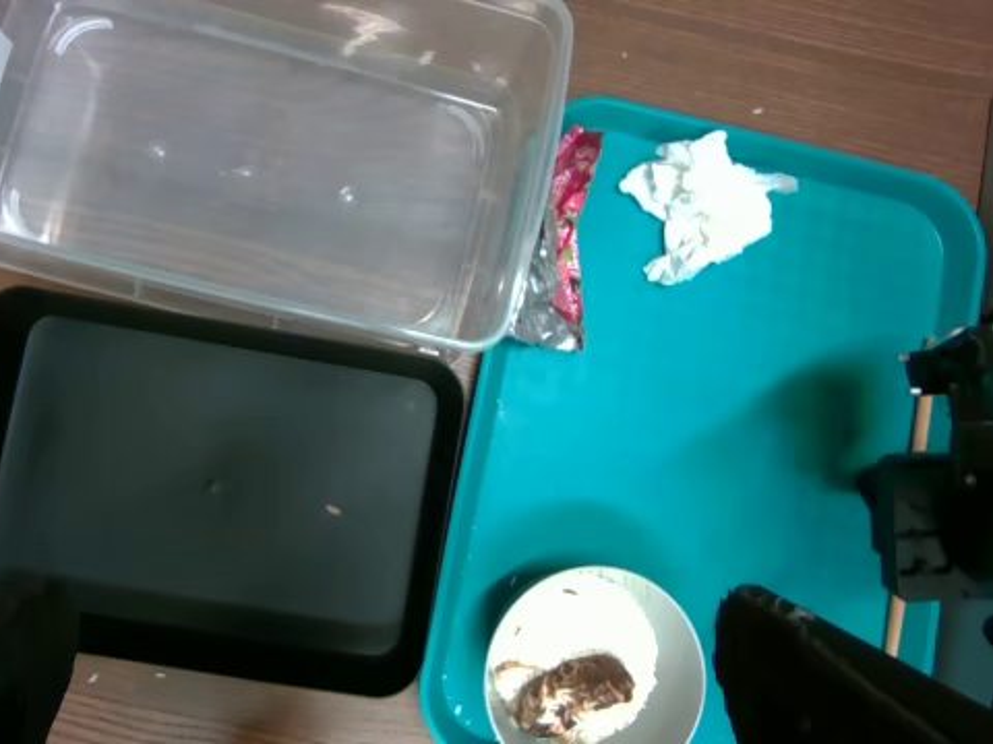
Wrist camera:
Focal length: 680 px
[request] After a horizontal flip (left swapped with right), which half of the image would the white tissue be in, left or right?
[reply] left
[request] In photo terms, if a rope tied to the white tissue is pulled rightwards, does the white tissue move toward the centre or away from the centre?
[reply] away from the centre
